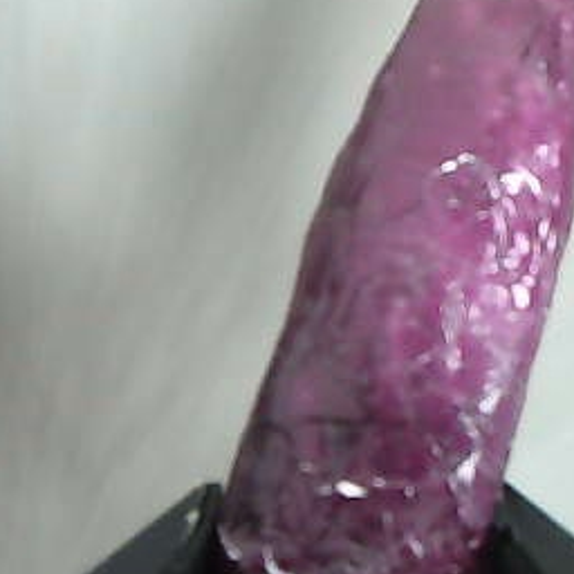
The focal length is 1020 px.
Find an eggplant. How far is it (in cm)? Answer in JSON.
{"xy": [431, 353], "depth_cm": 10.4}
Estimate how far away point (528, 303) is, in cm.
10.9
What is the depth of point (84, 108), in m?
0.198
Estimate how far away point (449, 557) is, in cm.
10.4
